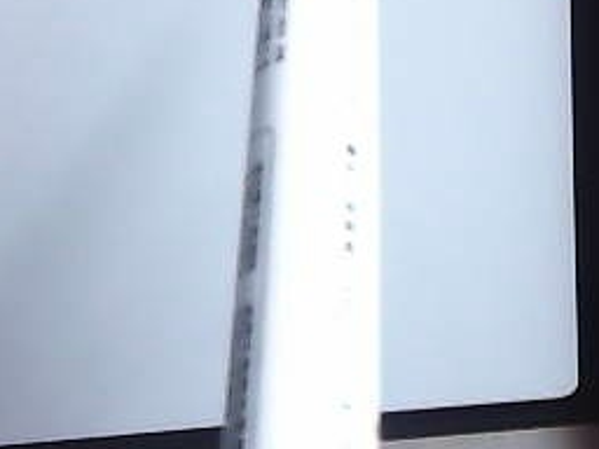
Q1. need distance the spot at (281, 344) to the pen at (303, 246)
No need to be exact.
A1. about 0.01 meters

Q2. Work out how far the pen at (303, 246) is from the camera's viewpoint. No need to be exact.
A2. about 0.11 meters

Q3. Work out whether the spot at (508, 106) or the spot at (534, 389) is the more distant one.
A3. the spot at (534, 389)

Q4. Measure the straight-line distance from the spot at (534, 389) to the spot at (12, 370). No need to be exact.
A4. about 0.24 meters

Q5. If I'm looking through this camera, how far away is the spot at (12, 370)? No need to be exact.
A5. about 0.50 meters

